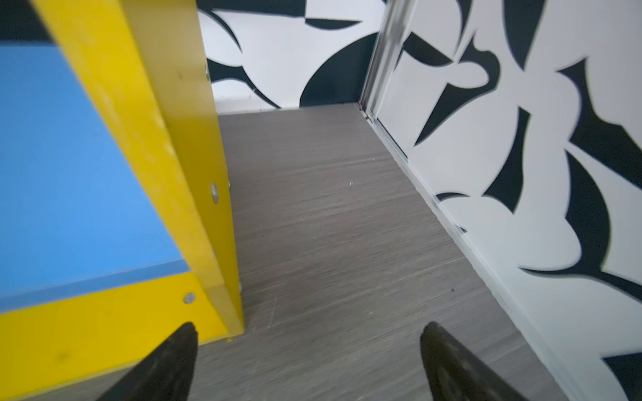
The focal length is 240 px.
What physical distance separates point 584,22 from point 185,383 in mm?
382

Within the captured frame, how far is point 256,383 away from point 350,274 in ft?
0.41

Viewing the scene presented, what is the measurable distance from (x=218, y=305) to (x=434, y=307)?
21.7 cm

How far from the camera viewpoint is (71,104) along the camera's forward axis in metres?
0.14

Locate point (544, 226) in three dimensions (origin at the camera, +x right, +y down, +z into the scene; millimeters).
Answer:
(252, 28, 277)

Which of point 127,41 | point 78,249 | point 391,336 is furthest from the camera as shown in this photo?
point 391,336

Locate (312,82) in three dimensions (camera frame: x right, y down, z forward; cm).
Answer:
(-1.7, -21.4, 45.4)

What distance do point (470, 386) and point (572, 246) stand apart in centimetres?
28.9

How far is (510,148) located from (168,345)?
1.214 ft

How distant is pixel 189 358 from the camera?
0.273 feet

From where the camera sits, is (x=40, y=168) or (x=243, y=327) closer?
(x=40, y=168)

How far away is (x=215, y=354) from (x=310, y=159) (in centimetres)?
25.7

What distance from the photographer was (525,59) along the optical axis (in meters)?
0.27

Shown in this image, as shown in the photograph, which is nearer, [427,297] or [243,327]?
[243,327]

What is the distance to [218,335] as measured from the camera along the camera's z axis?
19.5 cm

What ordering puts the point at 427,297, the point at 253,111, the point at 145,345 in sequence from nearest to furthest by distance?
the point at 145,345 → the point at 427,297 → the point at 253,111

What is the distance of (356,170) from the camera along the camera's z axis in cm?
36.2

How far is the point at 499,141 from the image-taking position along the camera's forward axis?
0.30 metres

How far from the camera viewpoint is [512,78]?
279 millimetres

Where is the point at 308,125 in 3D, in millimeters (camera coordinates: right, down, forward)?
(-23, -124, 414)

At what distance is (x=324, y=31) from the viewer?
402 millimetres

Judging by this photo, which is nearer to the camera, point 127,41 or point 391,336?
point 127,41

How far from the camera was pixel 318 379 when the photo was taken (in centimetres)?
19.9
